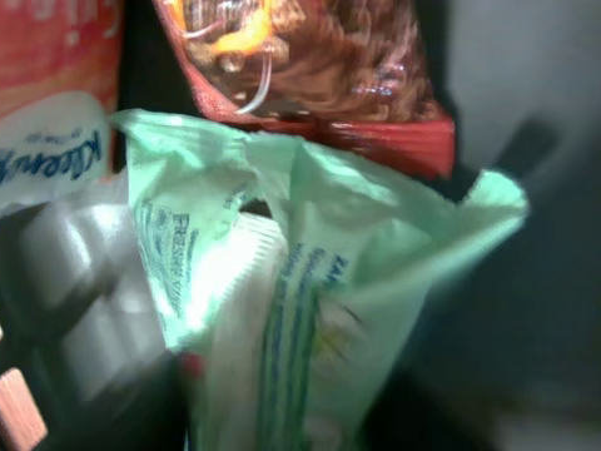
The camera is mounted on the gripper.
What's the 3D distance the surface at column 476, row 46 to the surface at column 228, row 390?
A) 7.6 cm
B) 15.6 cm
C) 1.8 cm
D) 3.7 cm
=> A) 7.6 cm
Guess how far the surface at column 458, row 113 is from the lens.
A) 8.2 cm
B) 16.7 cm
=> A) 8.2 cm
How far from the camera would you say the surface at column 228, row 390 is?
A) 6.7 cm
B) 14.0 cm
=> A) 6.7 cm
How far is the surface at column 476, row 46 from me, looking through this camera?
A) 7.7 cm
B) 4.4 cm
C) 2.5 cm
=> A) 7.7 cm
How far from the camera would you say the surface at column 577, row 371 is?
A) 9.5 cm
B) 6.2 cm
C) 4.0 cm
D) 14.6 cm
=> A) 9.5 cm
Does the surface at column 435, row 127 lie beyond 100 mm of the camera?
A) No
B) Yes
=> A) No
